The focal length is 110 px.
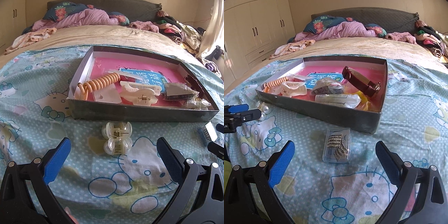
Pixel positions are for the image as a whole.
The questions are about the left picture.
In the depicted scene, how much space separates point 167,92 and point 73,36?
24.79 inches

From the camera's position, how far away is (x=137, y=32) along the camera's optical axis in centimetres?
77.0

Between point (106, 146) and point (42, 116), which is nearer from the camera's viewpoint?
point (106, 146)

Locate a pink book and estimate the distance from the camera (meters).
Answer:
[110,66], 0.250 meters

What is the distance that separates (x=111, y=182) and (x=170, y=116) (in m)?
0.124

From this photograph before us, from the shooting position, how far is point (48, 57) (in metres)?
0.281

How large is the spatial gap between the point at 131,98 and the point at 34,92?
19.2 centimetres

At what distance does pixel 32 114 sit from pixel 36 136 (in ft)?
0.136

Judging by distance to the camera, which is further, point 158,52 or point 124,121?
point 158,52

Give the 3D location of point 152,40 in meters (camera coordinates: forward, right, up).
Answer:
(0.625, 0.301, 0.539)

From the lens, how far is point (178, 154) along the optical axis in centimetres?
7.3

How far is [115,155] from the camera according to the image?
125mm

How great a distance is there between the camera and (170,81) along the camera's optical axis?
0.781ft

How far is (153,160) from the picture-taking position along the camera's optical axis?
0.122 meters

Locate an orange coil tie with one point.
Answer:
[101,81]

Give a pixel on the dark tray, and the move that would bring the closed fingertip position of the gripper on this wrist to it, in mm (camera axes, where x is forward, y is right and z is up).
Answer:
[140, 114], offset (8, 38, 28)

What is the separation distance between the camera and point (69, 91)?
12.6 centimetres

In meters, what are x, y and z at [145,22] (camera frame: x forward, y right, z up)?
(1.030, 0.456, 1.238)

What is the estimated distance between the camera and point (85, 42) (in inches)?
15.32

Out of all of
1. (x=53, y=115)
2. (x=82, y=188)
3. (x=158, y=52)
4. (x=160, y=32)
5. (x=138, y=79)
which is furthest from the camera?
(x=160, y=32)
